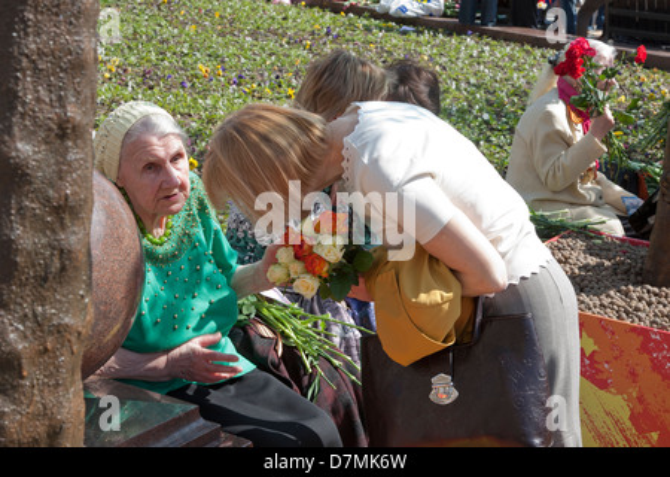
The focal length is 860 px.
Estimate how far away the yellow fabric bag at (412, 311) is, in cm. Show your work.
Opposite edges: (381, 246), (429, 355)
Actual size ≈ 31.4 cm
Apparent size = √((429 − 381)² + (355 − 246)²) = 119 px
Distance = focal length × actual size ÷ apparent size = 860 × 31.4 ÷ 119 = 226.9 cm
